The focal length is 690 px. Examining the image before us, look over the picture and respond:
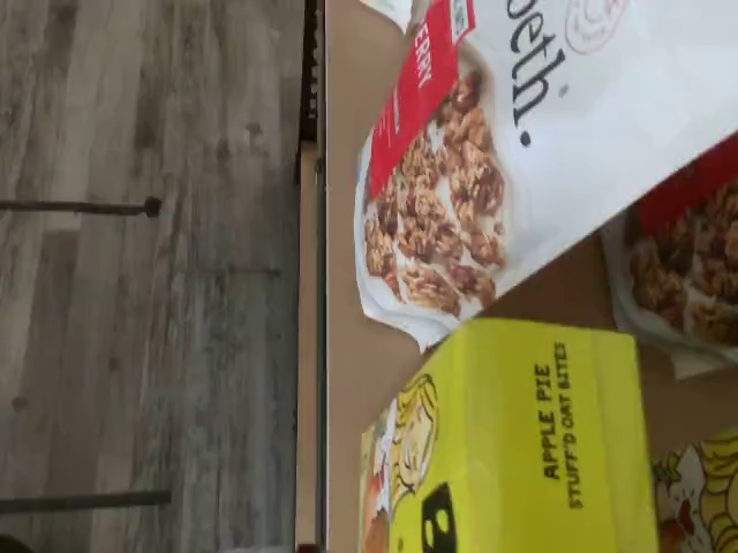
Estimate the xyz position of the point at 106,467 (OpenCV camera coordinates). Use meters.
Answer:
(-0.384, 0.251, 0.987)

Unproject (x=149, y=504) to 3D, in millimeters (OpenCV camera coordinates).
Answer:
(-320, 299, 975)

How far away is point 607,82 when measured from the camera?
186 millimetres

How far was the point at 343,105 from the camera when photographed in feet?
1.29

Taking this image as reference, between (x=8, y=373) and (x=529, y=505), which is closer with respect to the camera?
(x=529, y=505)

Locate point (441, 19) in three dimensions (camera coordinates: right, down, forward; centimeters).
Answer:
(2.4, -10.3, 26.6)

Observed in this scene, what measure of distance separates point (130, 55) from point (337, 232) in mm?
1102

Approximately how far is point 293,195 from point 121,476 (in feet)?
1.74

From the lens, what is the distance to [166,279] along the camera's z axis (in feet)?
3.66

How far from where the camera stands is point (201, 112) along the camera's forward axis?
1259 mm

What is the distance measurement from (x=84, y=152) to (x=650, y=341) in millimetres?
1092

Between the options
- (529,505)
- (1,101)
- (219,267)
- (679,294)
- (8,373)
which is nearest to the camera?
(529,505)

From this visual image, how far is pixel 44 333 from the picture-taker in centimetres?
105.4

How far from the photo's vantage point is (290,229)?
1.19 m

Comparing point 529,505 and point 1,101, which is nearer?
point 529,505

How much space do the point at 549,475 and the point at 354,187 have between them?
0.23 meters

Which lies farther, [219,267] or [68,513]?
[219,267]

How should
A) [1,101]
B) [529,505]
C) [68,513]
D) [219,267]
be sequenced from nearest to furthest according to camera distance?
[529,505] → [68,513] → [219,267] → [1,101]

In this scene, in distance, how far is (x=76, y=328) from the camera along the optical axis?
106.3 cm

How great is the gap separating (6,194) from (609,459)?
1194mm

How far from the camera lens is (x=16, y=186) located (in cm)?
115.1

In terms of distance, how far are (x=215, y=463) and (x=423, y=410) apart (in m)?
0.87

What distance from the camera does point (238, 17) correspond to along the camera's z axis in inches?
53.64
